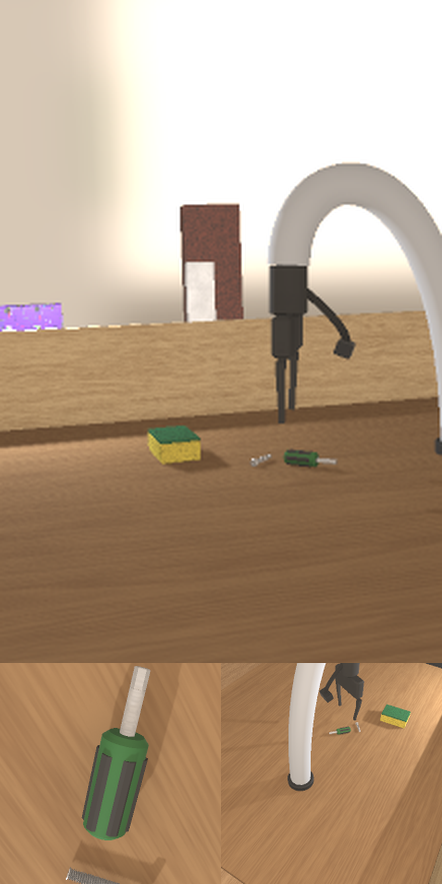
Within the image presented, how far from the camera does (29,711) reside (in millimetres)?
191

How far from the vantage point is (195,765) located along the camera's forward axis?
0.193 metres

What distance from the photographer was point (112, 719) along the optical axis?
0.188 metres

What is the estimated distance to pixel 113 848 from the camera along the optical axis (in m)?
0.216
